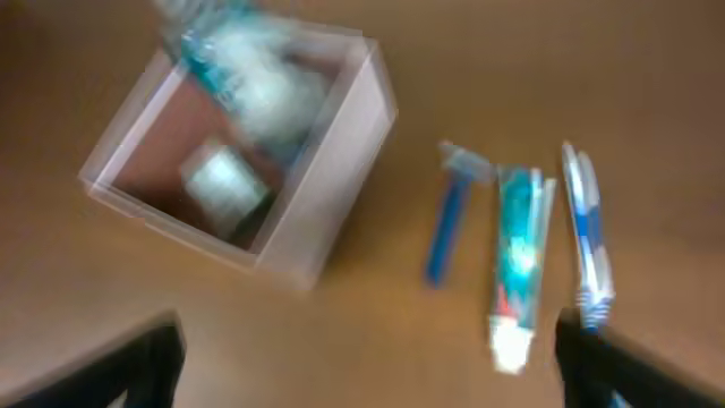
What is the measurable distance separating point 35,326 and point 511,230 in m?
0.49

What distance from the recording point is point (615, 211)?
0.28m

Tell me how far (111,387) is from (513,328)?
0.25m

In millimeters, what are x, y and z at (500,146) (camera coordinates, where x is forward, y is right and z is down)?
(326, 125, -50)

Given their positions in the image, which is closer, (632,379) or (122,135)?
(632,379)

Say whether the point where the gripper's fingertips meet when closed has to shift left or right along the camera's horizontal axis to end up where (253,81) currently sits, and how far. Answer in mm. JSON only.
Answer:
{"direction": "left", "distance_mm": 69}

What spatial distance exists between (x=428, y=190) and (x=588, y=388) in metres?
0.26

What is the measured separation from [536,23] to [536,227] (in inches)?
8.58

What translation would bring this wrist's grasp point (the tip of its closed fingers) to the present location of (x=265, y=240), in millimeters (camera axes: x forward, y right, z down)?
(155, -63, -9)

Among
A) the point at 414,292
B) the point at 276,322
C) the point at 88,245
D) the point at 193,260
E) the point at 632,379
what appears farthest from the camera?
the point at 88,245

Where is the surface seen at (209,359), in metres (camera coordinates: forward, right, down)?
(0.324, -0.133, 0.140)

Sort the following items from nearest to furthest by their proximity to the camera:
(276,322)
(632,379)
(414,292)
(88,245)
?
(632,379), (414,292), (276,322), (88,245)

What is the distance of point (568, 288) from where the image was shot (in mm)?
269

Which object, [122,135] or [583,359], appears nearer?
[583,359]

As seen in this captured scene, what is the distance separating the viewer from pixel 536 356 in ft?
0.85

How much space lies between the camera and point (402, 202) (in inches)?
13.06

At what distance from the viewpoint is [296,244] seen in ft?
0.92

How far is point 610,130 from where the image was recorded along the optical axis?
0.30m

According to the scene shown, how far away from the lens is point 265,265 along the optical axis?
25.5 cm

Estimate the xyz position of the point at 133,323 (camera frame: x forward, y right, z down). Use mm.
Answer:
(361, -224, 120)

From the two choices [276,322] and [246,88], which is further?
[276,322]

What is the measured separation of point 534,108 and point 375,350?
0.830 feet

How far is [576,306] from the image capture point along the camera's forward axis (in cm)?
26.3

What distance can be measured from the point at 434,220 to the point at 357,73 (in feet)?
0.45

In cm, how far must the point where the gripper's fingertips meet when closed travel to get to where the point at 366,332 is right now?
21.4

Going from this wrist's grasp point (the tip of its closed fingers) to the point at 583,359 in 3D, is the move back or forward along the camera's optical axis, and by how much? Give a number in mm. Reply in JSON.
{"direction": "back", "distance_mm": 18}

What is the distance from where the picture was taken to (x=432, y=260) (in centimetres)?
30.4
